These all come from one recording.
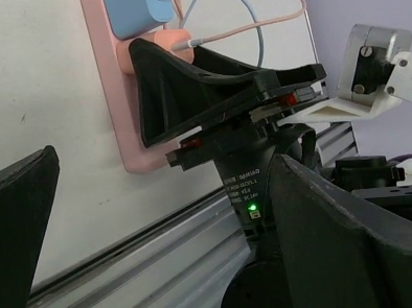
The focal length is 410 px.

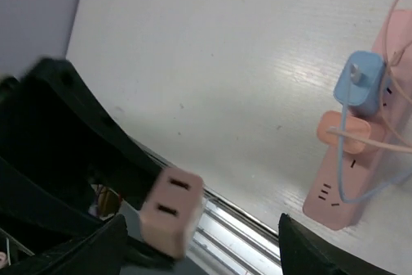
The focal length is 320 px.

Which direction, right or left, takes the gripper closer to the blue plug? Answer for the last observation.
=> right
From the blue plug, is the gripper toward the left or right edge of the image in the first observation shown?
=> right
